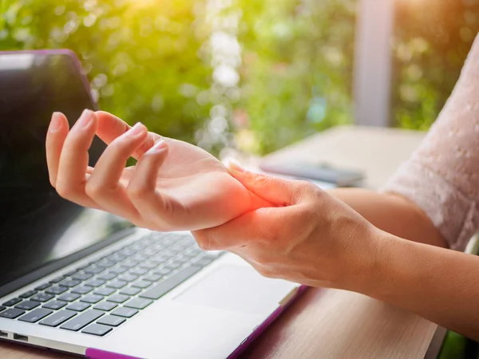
**Question:** how far away is the keyboard key at 170,283 from the camera in this shot
Answer in inches. No need to be exact. Tell me briefly.
**Answer:** The depth is 35in.

